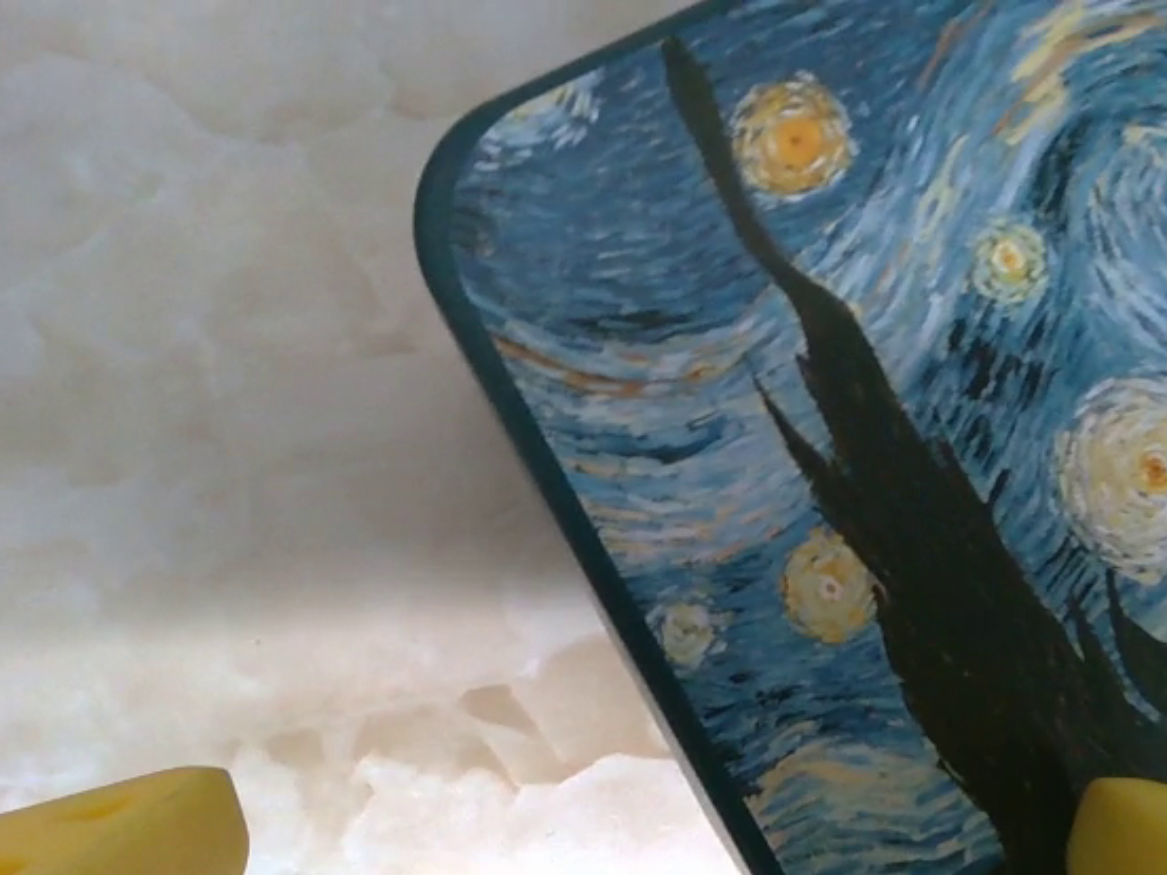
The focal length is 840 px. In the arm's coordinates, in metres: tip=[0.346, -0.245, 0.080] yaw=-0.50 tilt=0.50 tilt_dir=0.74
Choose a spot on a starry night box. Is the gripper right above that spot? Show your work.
Starry night box: at (899, 332)
Spot straight below the gripper: (596, 699)
Error right in the image ≈ 0.024 m
Error up in the image ≈ 0.054 m
Image right, in the arm's axes = (cos(yaw), sin(yaw)) = (cos(-0.50), sin(-0.50)) = (0.878, -0.479)
Image up, in the arm's axes = (-sin(yaw), cos(yaw)) = (0.479, 0.878)
Move = error right · image right + error up · image up = 0.024 · (0.878, -0.479) + 0.054 · (0.479, 0.878) = (0.047, 0.036) m
New position = tip + move = (0.346, -0.245) + (0.047, 0.036) = (0.393, -0.209) m
Length of the move = √(0.047² + 0.036²) = 0.059 m
Lined up (within 0.02 m)? 0.059 ≥ 0.02, so no
